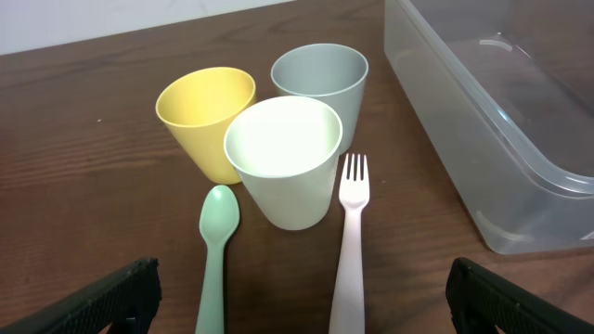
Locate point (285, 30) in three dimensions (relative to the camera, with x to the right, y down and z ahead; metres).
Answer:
(-0.022, -0.218, 0.476)

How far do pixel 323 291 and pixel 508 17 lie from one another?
40.5 centimetres

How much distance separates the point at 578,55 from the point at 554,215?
0.787 ft

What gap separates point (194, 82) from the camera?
0.849 feet

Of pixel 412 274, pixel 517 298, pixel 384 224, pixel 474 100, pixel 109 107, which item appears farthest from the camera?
pixel 109 107

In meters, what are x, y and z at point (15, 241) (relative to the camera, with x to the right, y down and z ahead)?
(-0.253, 0.066, 0.266)

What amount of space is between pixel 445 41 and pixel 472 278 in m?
0.40

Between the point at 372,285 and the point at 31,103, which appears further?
the point at 31,103

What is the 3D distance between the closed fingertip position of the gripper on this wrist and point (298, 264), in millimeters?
135

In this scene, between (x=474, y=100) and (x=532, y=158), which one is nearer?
(x=532, y=158)

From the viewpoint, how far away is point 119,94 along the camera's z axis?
40.5 cm

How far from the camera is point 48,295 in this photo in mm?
230

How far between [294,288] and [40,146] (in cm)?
35.0

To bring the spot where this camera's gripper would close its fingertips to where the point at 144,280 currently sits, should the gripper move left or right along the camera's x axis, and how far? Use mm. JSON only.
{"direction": "left", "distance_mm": 45}

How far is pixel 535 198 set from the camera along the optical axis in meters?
0.16

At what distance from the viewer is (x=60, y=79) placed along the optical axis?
1.485ft

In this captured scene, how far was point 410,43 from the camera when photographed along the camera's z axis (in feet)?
0.92

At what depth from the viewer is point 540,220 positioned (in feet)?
0.56

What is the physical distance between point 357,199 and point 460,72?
4.71 inches

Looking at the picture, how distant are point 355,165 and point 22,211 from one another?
32.2cm

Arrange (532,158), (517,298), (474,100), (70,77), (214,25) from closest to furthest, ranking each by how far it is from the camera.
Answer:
(517,298), (532,158), (474,100), (70,77), (214,25)

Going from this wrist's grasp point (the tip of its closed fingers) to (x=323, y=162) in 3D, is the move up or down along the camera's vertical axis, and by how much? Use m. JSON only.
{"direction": "up", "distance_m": 0.037}

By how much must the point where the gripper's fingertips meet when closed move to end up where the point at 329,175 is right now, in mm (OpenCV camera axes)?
(21, -28, 104)

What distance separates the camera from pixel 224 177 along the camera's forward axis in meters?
0.27

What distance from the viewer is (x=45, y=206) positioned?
0.29 m

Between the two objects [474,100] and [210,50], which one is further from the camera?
[210,50]

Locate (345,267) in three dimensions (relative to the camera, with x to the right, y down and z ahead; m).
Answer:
(0.033, 0.072, 0.216)
